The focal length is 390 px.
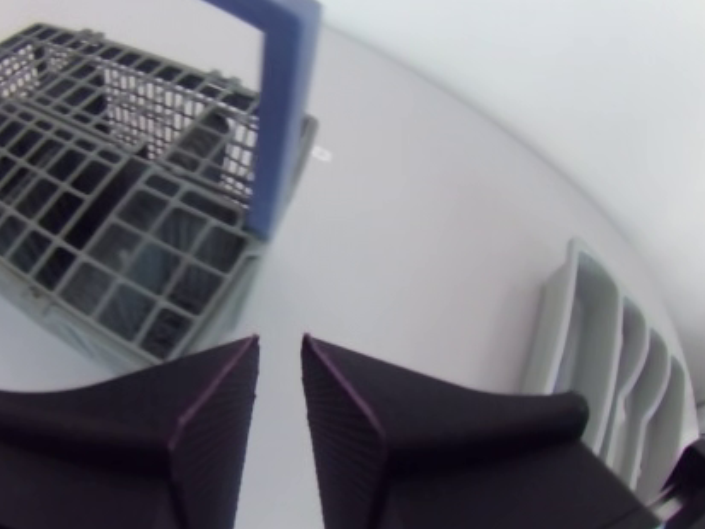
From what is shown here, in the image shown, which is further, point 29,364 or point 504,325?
point 504,325

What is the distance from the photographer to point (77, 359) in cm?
19.1

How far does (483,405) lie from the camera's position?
5.2 cm

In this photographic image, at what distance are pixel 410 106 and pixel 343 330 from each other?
1.025ft

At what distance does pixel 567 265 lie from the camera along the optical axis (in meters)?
0.336

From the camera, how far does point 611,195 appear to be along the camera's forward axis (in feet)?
1.750

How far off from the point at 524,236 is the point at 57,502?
1.479ft

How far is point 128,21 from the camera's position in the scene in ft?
1.191

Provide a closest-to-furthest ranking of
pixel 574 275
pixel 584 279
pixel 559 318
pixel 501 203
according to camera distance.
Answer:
pixel 559 318 < pixel 574 275 < pixel 584 279 < pixel 501 203

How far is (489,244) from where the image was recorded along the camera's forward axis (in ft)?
1.242

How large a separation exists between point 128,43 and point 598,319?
1.994 feet

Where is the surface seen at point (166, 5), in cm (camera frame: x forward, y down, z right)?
(40.6, -36.2, -24.4)

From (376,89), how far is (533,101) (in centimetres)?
24.2

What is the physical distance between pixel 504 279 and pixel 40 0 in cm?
72.7

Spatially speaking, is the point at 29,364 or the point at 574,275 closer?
the point at 29,364

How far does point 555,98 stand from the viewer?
0.470m

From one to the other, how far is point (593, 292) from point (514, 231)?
0.116 m

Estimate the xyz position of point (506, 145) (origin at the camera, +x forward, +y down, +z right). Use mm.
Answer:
(503, -162, 223)

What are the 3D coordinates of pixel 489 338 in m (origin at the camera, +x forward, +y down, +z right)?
(0.321, 0.065, 0.120)

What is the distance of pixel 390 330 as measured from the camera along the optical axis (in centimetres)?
28.9

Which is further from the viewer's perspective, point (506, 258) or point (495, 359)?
point (506, 258)

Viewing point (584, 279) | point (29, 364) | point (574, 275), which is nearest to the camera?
point (29, 364)

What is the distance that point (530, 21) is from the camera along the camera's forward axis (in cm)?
40.5
